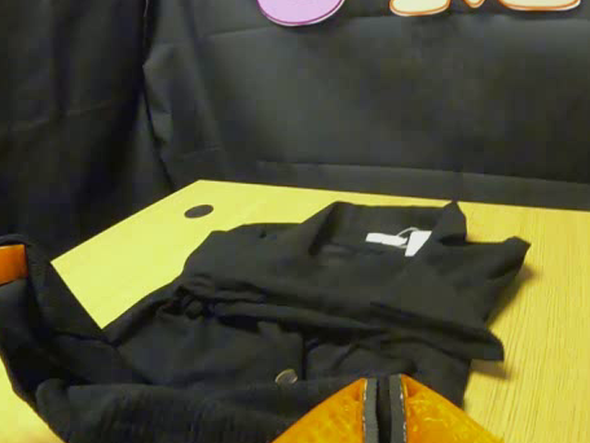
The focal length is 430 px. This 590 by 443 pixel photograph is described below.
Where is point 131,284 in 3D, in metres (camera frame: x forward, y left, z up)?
(0.534, 0.221, -0.091)

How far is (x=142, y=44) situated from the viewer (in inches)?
44.73

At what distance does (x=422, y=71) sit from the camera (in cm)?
77.0

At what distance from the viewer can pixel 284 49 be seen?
0.919 metres

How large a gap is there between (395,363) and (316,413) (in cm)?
22.5

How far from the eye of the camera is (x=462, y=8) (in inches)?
26.33

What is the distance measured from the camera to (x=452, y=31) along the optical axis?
0.701 m

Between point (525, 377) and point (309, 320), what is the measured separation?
0.191 meters

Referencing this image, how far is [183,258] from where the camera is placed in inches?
23.21

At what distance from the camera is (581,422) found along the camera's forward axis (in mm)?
224

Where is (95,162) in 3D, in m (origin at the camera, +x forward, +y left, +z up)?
(1.162, 0.602, 0.198)

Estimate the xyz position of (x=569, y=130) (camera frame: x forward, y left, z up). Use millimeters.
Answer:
(655, -499, 200)

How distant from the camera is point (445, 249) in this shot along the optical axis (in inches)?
17.89

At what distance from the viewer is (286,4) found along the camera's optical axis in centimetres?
86.3

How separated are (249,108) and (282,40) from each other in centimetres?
21.5

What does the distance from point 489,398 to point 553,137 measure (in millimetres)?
623

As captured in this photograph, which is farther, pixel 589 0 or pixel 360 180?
pixel 360 180

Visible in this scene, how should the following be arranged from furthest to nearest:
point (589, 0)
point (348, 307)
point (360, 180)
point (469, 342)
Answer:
1. point (360, 180)
2. point (589, 0)
3. point (348, 307)
4. point (469, 342)

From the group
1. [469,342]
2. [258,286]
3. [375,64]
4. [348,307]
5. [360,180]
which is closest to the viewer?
[469,342]

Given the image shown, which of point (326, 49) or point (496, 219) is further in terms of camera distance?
point (326, 49)

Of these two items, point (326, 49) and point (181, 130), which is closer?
point (326, 49)

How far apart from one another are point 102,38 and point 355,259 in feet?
3.476

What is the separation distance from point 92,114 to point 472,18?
102.0 cm
